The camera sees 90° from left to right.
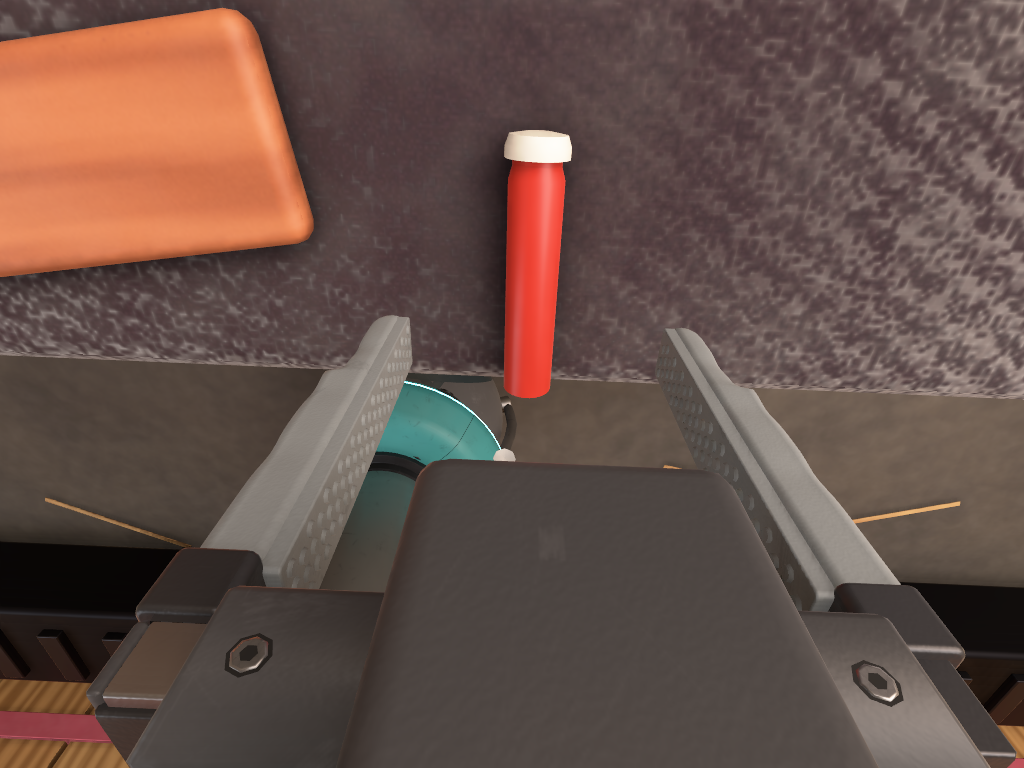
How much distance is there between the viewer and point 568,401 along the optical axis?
1.176m

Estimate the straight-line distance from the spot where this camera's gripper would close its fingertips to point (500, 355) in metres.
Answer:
0.081

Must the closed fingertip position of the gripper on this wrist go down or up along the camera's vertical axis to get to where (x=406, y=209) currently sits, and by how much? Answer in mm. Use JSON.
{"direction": "up", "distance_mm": 61}

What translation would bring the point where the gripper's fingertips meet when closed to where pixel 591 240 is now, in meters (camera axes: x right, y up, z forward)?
(0.026, 0.049, 0.051)

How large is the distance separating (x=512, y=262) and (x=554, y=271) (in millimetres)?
17

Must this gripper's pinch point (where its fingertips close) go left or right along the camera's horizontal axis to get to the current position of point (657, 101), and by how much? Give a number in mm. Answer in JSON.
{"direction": "right", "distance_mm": 47}

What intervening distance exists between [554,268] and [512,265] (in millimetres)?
17

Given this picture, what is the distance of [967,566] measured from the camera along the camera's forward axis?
1.410 metres

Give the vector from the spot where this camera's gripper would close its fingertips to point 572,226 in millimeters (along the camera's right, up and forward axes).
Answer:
(18, 54, 49)

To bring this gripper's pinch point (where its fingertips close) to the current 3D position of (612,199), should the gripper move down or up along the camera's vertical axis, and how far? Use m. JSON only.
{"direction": "up", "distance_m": 0.063}

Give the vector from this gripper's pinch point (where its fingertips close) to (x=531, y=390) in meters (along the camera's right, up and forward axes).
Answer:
(0.001, -0.016, 0.064)

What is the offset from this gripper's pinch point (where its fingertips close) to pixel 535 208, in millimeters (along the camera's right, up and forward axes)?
(1, 53, 23)

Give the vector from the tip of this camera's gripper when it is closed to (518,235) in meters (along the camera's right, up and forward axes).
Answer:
(-0.005, 0.045, 0.030)

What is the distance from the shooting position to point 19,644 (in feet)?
4.147

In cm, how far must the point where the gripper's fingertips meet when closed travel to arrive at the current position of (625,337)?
8.7

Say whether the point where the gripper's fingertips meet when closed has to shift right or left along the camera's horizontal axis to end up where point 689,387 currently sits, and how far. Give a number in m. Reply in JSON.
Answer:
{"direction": "right", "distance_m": 0.039}

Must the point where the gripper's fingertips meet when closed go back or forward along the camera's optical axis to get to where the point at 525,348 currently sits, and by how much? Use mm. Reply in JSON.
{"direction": "forward", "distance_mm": 53}

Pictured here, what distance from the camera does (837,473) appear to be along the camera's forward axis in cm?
126.0

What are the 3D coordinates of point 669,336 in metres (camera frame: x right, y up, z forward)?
(0.048, 0.015, 0.158)

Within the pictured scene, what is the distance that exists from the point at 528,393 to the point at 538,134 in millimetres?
106
